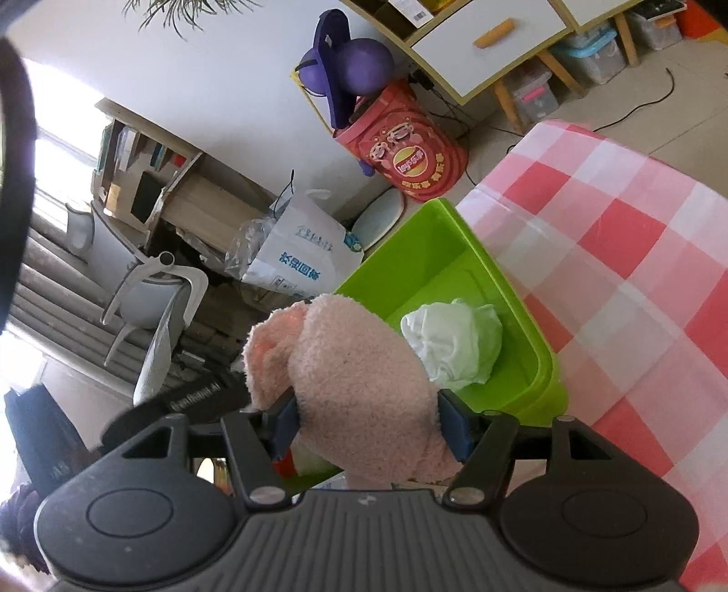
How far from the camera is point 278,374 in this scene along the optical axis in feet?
0.410

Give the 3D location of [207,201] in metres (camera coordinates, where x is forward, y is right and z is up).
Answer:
(1.174, -0.622, 0.450)

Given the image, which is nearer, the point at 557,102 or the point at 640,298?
the point at 640,298

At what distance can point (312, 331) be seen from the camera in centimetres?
12.4

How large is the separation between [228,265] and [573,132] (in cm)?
107.3

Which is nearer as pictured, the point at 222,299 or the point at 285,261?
the point at 285,261

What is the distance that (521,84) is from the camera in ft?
2.162

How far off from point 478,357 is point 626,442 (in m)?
0.109

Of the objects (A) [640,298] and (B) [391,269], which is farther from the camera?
(B) [391,269]

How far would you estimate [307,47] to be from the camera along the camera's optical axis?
791mm

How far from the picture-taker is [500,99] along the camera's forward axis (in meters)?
0.696

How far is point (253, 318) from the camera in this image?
177.2 centimetres

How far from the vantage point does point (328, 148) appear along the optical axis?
109.8 cm

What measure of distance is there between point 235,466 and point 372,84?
2.914 ft

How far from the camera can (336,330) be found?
0.123 meters

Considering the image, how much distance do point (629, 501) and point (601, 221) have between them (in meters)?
0.230

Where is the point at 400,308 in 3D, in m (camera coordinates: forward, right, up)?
(0.348, 0.035, 0.009)

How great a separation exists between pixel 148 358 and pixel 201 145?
2.681ft

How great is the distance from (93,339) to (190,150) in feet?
3.142

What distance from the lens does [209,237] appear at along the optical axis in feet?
3.688

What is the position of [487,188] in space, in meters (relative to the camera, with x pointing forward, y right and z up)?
(0.325, 0.127, 0.135)

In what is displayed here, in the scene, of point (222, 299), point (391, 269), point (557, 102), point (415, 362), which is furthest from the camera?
point (222, 299)

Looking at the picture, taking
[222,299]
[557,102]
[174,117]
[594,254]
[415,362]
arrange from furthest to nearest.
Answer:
1. [222,299]
2. [174,117]
3. [557,102]
4. [594,254]
5. [415,362]
